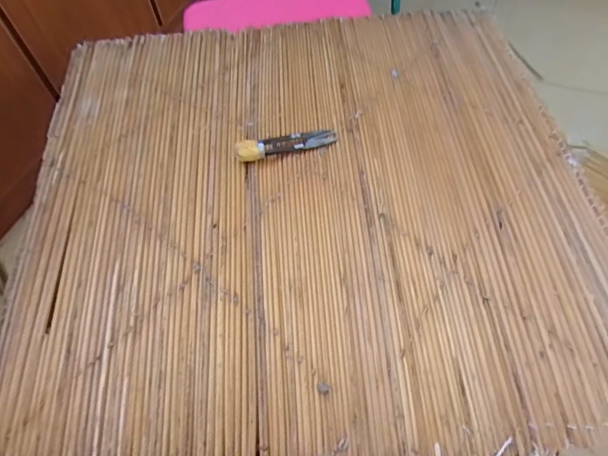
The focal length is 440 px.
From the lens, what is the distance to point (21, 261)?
1.323 ft

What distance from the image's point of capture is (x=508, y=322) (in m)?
0.326

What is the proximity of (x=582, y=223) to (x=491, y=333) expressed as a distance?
0.424 feet

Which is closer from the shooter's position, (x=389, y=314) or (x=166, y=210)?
(x=389, y=314)

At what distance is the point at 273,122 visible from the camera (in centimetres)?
47.4

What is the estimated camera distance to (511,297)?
1.102ft

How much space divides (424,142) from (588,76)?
969mm

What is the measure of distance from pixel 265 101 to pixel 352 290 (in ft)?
0.812

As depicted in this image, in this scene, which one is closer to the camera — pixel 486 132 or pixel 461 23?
pixel 486 132

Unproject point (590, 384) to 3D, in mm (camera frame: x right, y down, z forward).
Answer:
(193, 105, 297)

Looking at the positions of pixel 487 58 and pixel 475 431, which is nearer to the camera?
pixel 475 431

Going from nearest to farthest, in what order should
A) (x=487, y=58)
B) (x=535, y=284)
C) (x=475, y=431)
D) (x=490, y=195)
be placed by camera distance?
(x=475, y=431) → (x=535, y=284) → (x=490, y=195) → (x=487, y=58)

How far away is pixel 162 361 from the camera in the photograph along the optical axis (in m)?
0.344

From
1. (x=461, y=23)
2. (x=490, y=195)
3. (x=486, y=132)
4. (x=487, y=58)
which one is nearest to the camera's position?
(x=490, y=195)

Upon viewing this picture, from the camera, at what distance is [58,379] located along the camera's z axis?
1.144ft

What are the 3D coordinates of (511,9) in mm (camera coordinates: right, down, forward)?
(604, -636, 1289)

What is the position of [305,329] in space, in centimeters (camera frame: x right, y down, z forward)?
(0.1, 7.9, 34.3)

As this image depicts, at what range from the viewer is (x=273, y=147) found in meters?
0.445

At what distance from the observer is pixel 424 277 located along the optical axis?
35.4 centimetres

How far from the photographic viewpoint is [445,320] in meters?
0.334

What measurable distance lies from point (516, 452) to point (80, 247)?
0.387m

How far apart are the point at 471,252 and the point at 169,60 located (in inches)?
16.58

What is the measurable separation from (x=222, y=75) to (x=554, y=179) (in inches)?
14.61
